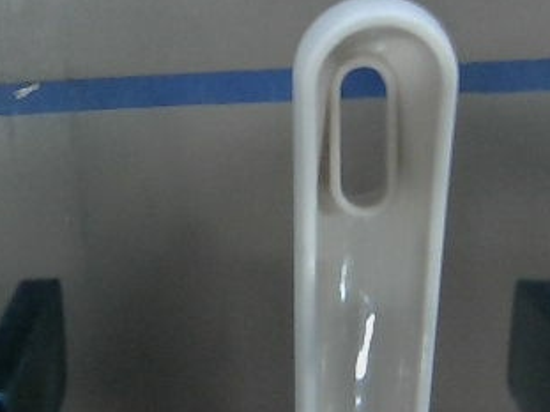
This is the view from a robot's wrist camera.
What's the camera depth reading for point (x=487, y=167) in cm?
The depth is 25.0 centimeters.

What's the camera depth reading for point (x=184, y=7) in cm?
The depth is 23.6 centimeters.

What's the camera depth reading for point (x=114, y=202) in cm?
The depth is 24.8 centimeters.

What's the camera depth reading for point (x=202, y=267) in cm?
The depth is 25.3 centimeters.

What's the camera depth reading for point (x=138, y=232) in cm?
The depth is 25.0 centimeters.

What's the camera depth reading for point (x=78, y=292) in cm?
The depth is 25.3 centimeters.

Where along the depth axis is point (x=52, y=402), counting from the camera in cm?
Roughly 13.7 centimeters from the viewpoint.

